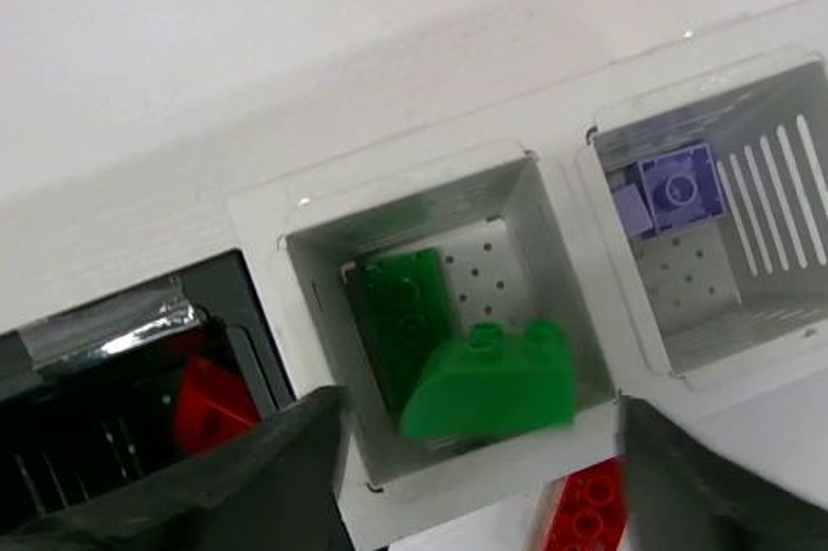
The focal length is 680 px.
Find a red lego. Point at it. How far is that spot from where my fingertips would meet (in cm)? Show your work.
Where the fingertips would meet: pixel (477, 408), depth: about 14.9 cm
Red lego: pixel (577, 538), depth: about 29.8 cm
Forward = object depth - fingertip depth = 29.8 - 14.9 = 14.9 cm
Right of the fingertips: about 3.8 cm
Down from the fingertips: about 7.3 cm
Distance = sqrt(forward^2 + right^2 + down^2) = sqrt(14.9^2 + 3.8^2 + 7.3^2) = 17.0 cm
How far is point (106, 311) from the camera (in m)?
0.183
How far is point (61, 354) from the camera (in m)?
0.182
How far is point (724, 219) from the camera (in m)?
0.298
